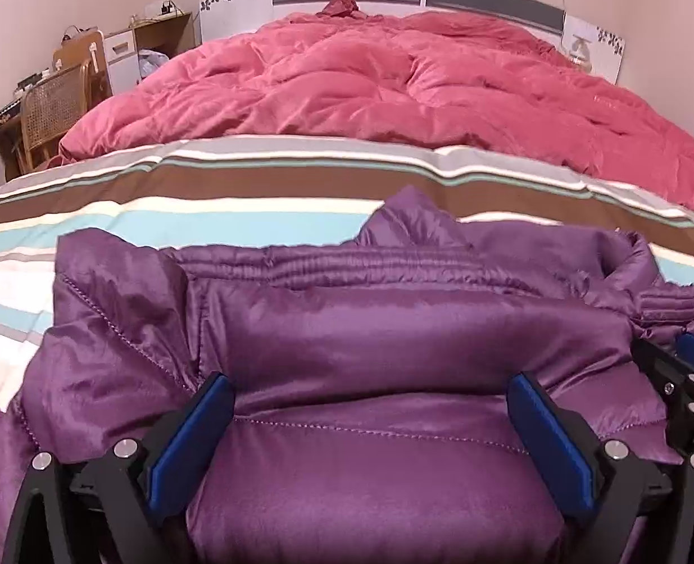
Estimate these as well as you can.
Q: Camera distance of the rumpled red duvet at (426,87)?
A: Roughly 513 mm
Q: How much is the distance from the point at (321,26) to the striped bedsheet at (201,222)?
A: Roughly 1226 mm
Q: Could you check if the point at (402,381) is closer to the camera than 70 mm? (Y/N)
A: N
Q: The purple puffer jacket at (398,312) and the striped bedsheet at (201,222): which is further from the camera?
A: The striped bedsheet
